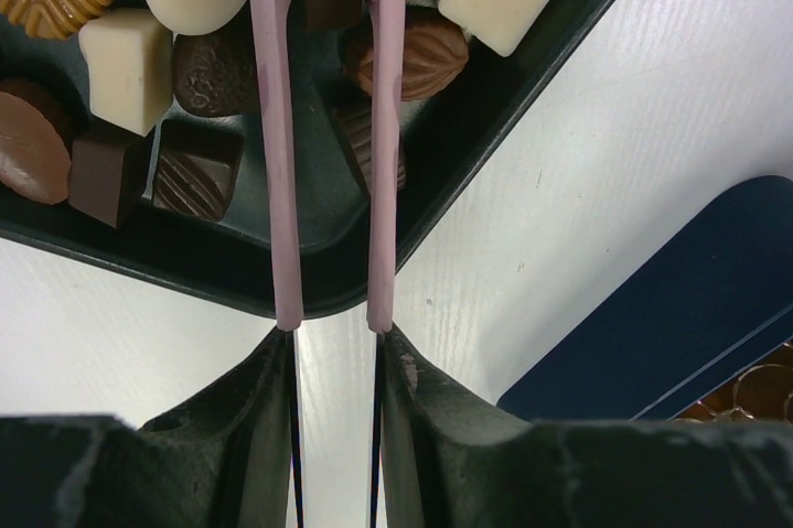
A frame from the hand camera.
The gap between the jaw tips and the round brown chocolate at pixel (18, 125) is about 10.6 cm.
Distance from the claw tips to the tray at pixel (200, 258) is estimated at 5.8 cm.
